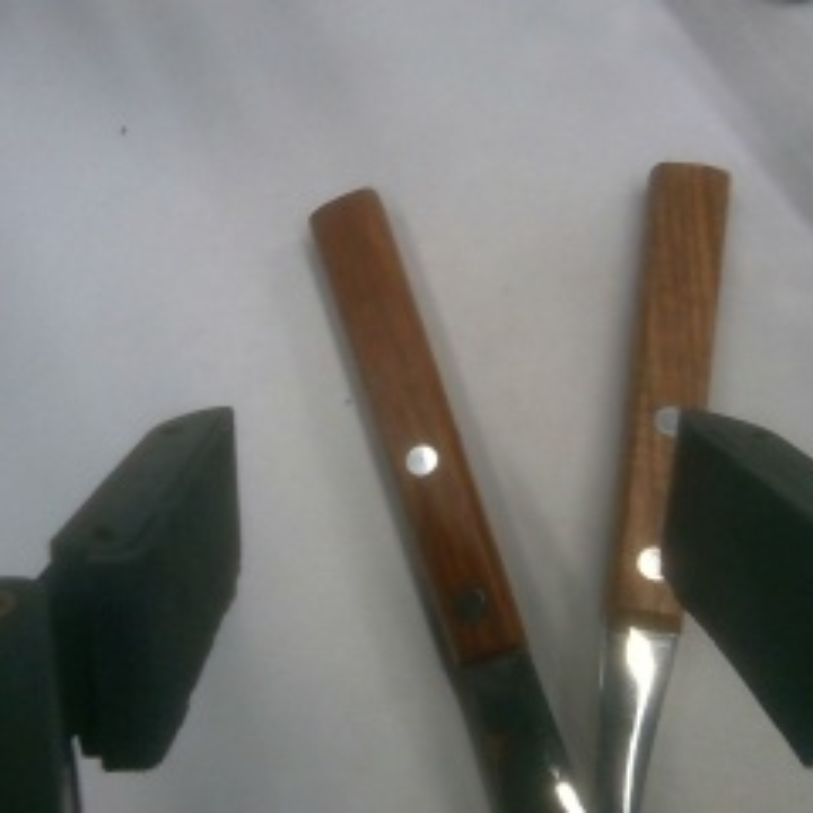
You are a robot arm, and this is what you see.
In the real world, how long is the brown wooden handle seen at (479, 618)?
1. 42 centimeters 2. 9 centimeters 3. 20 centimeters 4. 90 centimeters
2
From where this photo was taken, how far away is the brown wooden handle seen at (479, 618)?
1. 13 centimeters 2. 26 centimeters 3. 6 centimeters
1
